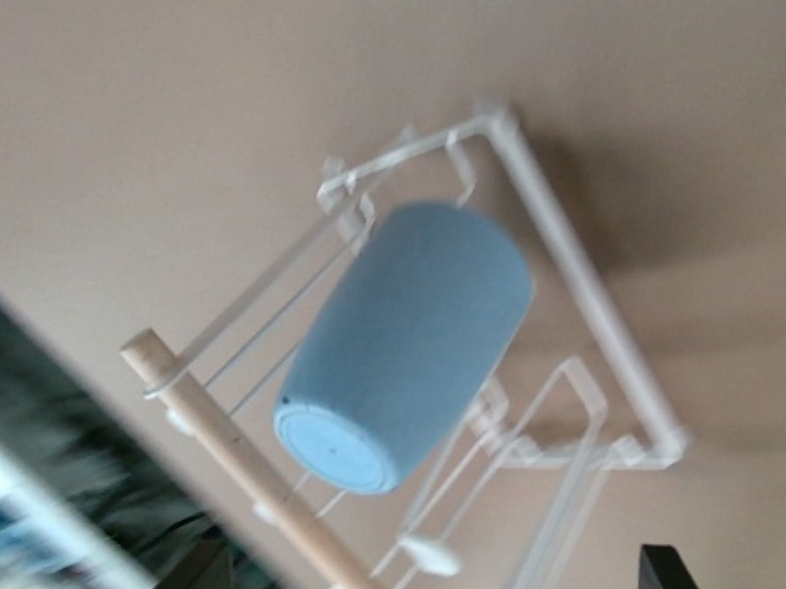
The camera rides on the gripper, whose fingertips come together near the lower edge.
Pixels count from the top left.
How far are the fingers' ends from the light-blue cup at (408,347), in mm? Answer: 92
